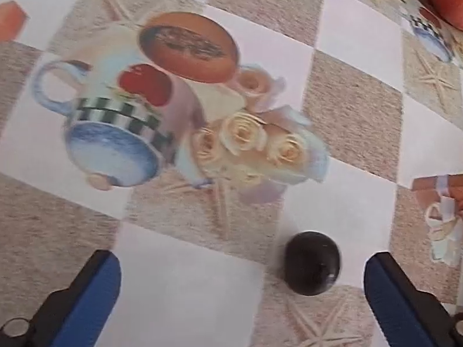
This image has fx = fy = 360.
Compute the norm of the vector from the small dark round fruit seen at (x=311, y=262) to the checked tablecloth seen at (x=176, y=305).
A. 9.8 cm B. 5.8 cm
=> B
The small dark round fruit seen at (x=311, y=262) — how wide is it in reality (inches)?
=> 1.0 in
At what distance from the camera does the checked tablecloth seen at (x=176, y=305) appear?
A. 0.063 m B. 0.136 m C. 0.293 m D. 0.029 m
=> B
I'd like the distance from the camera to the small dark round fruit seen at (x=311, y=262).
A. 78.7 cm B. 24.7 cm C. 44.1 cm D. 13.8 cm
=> D
